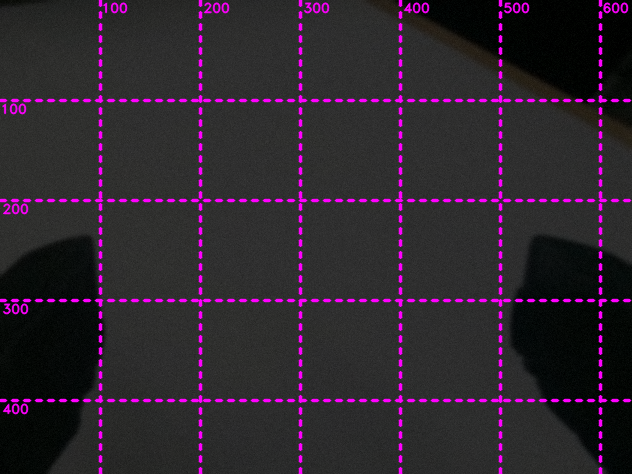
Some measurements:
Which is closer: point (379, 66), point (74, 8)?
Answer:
Looks like point (74, 8).
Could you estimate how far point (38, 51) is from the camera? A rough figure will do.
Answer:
273 millimetres or so.
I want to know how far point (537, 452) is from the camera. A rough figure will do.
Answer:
I'd say 189 millimetres.
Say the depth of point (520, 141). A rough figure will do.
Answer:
Roughly 360 millimetres.
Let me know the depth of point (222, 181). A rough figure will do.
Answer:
241 millimetres from the camera.
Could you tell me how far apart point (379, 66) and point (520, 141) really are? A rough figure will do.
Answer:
My estimate is 106 millimetres.
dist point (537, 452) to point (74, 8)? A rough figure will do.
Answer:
My estimate is 331 millimetres.
